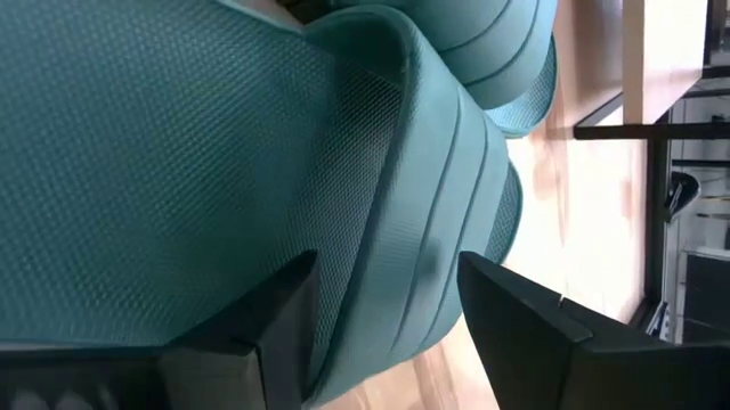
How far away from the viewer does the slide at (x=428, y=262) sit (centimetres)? 10.8
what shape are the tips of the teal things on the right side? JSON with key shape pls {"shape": "rounded"}
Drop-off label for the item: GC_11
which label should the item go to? The item should go to GC_11.
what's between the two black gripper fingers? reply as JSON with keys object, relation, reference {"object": "slipper strap", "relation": "between", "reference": "black gripper fingers"}
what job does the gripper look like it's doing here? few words picking up a slipper
